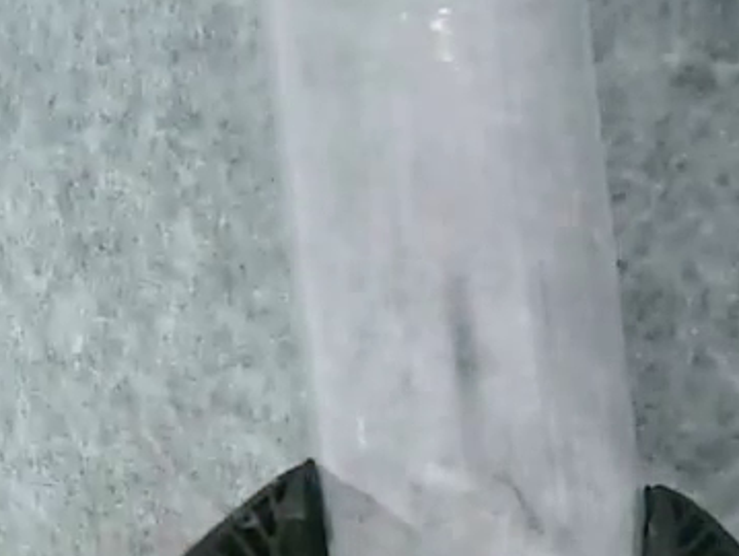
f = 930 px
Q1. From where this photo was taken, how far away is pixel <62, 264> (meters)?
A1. Looks like 0.246 meters.

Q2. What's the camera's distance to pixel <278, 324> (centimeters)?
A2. The camera is 20.0 centimeters from pixel <278, 324>.

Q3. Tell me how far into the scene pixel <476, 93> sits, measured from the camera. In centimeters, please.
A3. Close to 13.1 centimeters.

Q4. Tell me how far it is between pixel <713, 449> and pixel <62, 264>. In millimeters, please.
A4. 170 millimeters

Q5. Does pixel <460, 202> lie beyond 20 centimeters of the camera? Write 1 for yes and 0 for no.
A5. 0

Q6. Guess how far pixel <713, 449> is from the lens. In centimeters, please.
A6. The camera is 14.2 centimeters from pixel <713, 449>.

